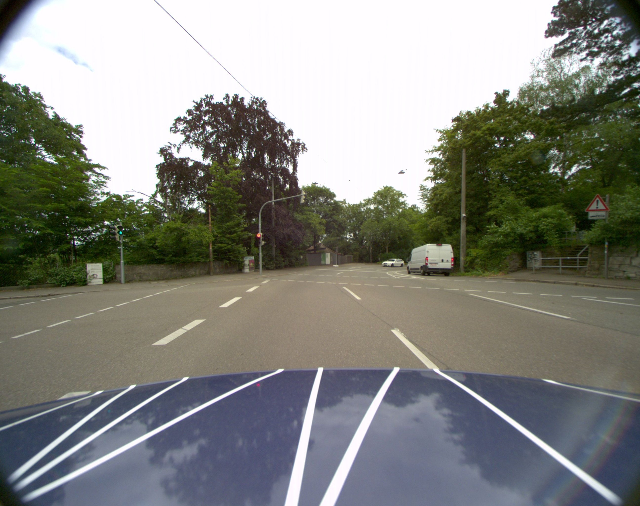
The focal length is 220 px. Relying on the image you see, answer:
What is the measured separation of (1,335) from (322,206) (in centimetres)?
2961

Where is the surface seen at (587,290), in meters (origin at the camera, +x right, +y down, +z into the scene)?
(10.77, 1.43, 9.11)

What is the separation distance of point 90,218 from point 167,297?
8610 millimetres

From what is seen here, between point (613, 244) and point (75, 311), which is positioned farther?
point (613, 244)

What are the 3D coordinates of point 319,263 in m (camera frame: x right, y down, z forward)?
(-0.27, 1.33, 35.24)

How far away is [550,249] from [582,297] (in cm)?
803

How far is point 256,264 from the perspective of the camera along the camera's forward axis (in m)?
21.0

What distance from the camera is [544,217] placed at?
13619mm

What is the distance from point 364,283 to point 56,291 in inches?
615

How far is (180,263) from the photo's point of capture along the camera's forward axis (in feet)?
48.9

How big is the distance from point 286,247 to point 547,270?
21501 mm

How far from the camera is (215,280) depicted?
1479cm

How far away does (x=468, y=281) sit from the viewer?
1381cm

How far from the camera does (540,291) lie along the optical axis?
9.07 meters

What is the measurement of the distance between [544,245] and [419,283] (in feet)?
30.2

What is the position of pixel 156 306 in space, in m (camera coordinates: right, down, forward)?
(-5.76, 1.77, 7.87)

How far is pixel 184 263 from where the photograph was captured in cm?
1537

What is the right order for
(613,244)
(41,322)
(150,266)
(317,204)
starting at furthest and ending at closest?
(317,204) → (150,266) → (613,244) → (41,322)

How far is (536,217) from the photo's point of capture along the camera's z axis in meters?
13.9

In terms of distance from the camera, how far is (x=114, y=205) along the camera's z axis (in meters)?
13.7

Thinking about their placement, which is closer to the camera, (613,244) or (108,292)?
(613,244)

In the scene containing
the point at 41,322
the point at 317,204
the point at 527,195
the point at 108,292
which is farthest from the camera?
the point at 317,204
